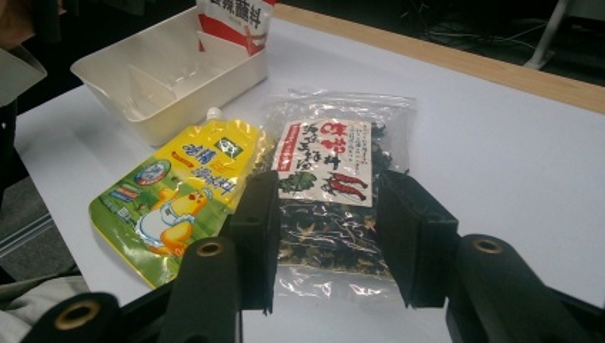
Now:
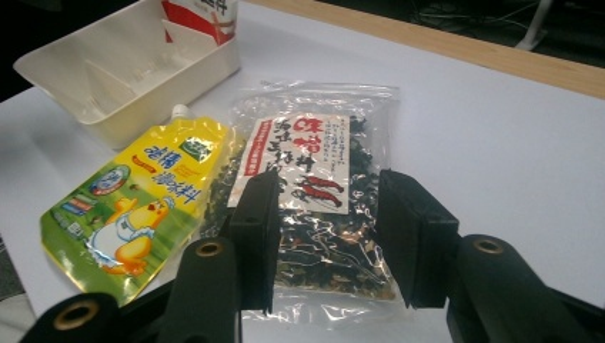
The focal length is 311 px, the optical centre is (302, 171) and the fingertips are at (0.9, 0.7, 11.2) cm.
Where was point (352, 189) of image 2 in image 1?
[374, 186]
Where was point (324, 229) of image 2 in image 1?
[351, 219]
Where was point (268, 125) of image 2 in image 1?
[297, 127]
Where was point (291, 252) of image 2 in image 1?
[321, 237]
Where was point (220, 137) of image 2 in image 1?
[250, 138]
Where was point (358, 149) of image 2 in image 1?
[379, 151]
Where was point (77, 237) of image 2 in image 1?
[126, 221]
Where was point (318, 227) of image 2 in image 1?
[345, 217]
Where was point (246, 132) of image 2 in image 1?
[276, 133]
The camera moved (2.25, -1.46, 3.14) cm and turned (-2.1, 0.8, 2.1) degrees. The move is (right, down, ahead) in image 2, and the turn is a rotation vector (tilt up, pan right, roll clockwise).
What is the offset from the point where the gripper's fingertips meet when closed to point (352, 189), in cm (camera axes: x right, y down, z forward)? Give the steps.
Match in image 1: (374, 186)
Lens distortion: small
Without the rotation = (374, 186) rotated by (2.1, -0.8, -2.1) degrees = (370, 172)
Parallax in x = 370 - 352 = 18 px
Pixels from centre = 370 - 302 = 68 px
Depth = (focal length × move right - pixels from centre × move ahead) / parallax = (311 × 2.25 - 68 × 3.14) / 18 = (699.75 - 213.52) / 18 = 486.23 / 18 = 27.0 cm
Right of the camera = (x - centre x) × depth / focal length = (352 - 302) × 27.0 / 311 = 4.3 cm
Down from the camera = (y - centre y) × depth / focal length = (189 - 171) × 27.0 / 311 = 1.6 cm
From the fingertips = (right, down, depth) - fingertips = (4.3, 1.6, 27.0) - (0.9, 0.7, 11.2) = (3.4, 0.9, 15.8) cm
Between the fingers? no
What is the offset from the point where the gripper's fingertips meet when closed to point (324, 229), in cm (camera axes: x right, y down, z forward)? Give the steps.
Match in image 1: (351, 219)
Lens distortion: small
Without the rotation = (351, 219) rotated by (2.1, -0.8, -2.1) degrees = (348, 206)
Parallax in x = 348 - 324 = 24 px
Pixels from centre = 348 - 302 = 46 px
Depth = (focal length × move right - pixels from centre × move ahead) / parallax = (311 × 2.25 - 46 × 3.14) / 24 = (699.75 - 144.44) / 24 = 555.31 / 24 = 23.1 cm
Right of the camera = (x - centre x) × depth / focal length = (324 - 302) × 23.1 / 311 = 1.6 cm
Down from the camera = (y - centre y) × depth / focal length = (229 - 171) × 23.1 / 311 = 4.3 cm
From the fingertips = (right, down, depth) - fingertips = (1.6, 4.3, 23.1) - (0.9, 0.7, 11.2) = (0.7, 3.6, 11.9) cm
Between the fingers? no
